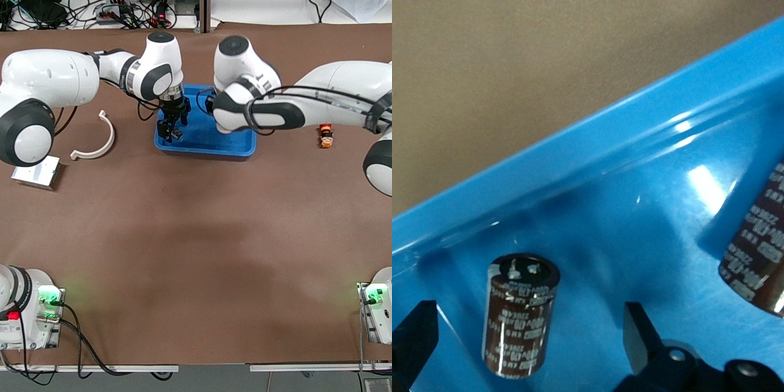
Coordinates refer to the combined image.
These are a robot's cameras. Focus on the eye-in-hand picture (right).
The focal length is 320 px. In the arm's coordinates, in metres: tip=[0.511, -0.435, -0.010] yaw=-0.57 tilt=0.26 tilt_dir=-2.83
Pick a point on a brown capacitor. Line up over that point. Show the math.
Brown capacitor: at (521, 315)
Spot straight below the gripper: (530, 319)
Error right in the picture ≈ 0.006 m (measured in the arm's xy plane; from this camera angle, the point appears left of the landing spot)
Error up in the picture ≈ 0.028 m
Picture right, in the arm's axes = (cos(yaw), sin(yaw)) = (cos(-0.57), sin(-0.57)) = (0.842, -0.540)
Picture up, in the arm's axes = (-sin(yaw), cos(yaw)) = (0.540, 0.842)
Move = error right × picture right + error up × picture up = 0.006 × (0.842, -0.540) + 0.028 × (0.540, 0.842) = (0.020, 0.020) m
Goal = tip + move = (0.511, -0.435) + (0.020, 0.020) = (0.531, -0.415) m
Length of the move = √(0.020² + 0.020²) = 0.028 m
Lined up before moving (within 0.02 m)? 0.028 ≥ 0.02, so no
